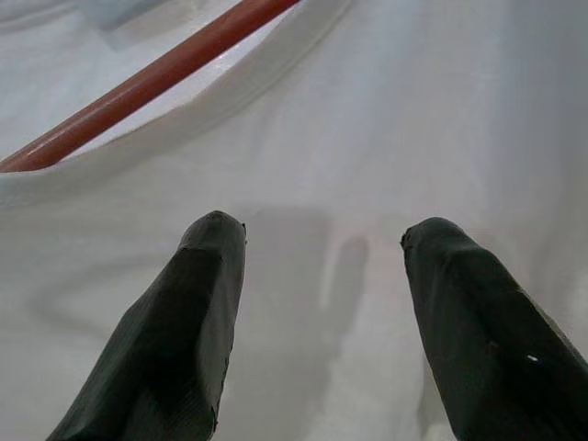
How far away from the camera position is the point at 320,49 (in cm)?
18.3

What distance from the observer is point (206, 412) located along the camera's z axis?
0.209 feet

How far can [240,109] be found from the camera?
0.580 feet

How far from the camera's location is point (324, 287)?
19.1cm

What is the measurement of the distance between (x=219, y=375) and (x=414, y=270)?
5.2 centimetres

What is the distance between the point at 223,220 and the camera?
3.56 inches

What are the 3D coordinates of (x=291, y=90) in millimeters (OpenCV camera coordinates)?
(-1, -61, 181)

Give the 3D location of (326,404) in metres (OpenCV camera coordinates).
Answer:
(0.016, 0.094, 0.186)

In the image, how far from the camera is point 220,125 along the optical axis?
0.17m

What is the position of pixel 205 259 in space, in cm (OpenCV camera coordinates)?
(-1.7, 0.8, 7.2)

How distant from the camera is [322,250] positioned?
19.2 cm

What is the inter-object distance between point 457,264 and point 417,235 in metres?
0.02

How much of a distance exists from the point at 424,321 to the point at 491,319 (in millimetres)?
24

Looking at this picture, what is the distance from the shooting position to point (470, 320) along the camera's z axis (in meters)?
0.06

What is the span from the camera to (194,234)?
0.08 meters

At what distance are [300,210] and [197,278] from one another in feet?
0.42

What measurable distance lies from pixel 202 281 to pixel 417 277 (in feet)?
0.17
